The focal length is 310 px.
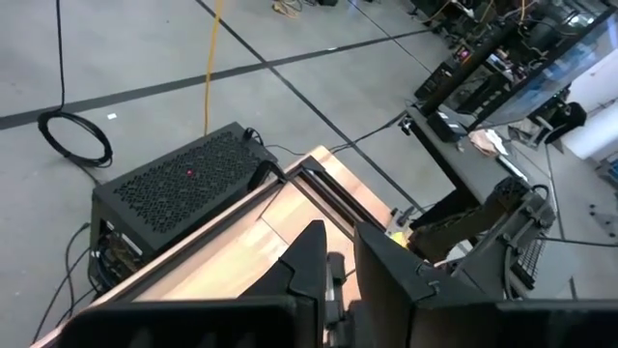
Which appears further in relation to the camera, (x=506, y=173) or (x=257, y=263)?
(x=506, y=173)

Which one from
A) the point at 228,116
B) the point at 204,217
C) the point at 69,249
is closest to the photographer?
the point at 204,217

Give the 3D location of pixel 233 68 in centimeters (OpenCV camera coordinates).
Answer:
(-65.7, -91.5, 261.2)

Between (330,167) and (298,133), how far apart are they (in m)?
1.57

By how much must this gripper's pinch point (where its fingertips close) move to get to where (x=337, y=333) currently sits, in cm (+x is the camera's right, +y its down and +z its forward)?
(1.7, 14.6, 21.8)

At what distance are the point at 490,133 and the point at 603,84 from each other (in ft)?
15.11

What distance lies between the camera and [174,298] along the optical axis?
484mm

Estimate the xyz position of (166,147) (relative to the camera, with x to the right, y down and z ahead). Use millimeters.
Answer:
(-823, -170, 1767)

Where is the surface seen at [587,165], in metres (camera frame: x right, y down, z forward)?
(4.568, -0.193, 5.115)

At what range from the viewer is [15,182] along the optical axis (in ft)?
4.16

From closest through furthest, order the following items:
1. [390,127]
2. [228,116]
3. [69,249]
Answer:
[69,249] → [228,116] → [390,127]

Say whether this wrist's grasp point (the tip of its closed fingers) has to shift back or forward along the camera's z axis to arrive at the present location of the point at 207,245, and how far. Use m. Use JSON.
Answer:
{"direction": "forward", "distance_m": 0.474}

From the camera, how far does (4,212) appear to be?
46.72 inches

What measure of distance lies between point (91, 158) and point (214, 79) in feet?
3.83

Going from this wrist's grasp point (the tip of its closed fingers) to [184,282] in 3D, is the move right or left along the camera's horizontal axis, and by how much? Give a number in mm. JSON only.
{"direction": "left", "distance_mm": 216}

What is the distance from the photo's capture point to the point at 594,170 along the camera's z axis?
5099 mm

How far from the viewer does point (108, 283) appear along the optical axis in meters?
1.01

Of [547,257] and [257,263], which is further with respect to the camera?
[547,257]

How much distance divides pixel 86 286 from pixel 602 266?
4.57 metres

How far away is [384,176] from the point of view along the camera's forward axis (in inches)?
104.74

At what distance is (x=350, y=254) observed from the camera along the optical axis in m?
0.76

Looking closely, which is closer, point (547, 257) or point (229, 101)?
point (547, 257)

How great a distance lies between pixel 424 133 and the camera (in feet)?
3.68

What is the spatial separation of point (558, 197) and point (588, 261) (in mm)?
880

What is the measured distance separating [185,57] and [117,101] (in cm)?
77.4

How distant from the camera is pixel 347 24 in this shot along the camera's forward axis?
4635 mm

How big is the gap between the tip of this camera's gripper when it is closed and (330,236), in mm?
665
